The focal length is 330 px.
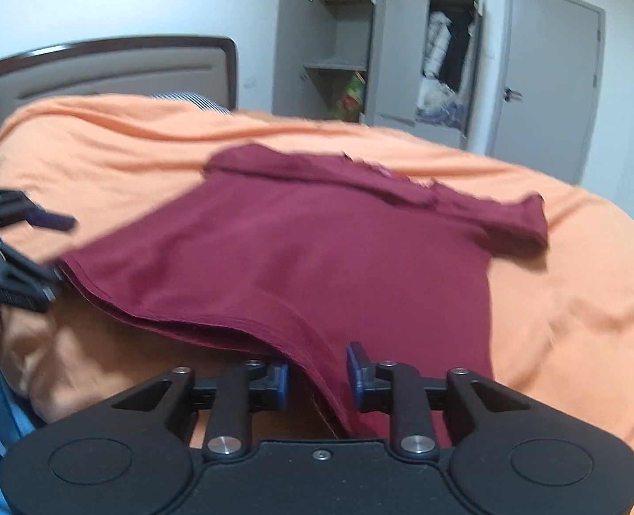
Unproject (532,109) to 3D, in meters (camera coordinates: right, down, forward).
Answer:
(1.811, -1.284, 2.140)

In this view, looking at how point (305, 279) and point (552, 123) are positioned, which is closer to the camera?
point (305, 279)

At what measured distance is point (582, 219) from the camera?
1.496ft

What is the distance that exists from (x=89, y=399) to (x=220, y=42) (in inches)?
95.84

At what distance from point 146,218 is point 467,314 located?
335 mm

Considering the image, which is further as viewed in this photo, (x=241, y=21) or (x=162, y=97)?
(x=241, y=21)

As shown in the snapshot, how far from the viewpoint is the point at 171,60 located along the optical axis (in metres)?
1.632

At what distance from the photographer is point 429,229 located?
341mm

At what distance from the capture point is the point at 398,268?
27.5 cm

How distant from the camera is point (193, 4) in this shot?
1.708 metres

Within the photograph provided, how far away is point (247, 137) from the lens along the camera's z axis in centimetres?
74.3

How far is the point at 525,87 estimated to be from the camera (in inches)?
82.34

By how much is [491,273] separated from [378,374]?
0.865 feet

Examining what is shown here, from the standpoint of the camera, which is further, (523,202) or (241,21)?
(241,21)

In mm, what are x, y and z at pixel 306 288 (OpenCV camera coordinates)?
(-8, 23, 244)

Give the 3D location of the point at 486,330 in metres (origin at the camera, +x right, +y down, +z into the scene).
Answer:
(0.130, 0.055, 0.224)

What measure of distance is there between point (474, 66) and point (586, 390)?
9.351ft

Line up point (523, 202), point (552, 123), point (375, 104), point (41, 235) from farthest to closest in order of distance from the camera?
point (375, 104)
point (552, 123)
point (523, 202)
point (41, 235)

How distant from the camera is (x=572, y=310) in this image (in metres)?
0.236

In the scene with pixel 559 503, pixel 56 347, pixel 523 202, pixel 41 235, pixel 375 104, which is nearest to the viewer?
pixel 559 503

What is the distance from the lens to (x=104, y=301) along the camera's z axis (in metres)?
0.168

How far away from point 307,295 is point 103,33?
2.136m

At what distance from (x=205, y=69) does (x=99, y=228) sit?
203.7cm
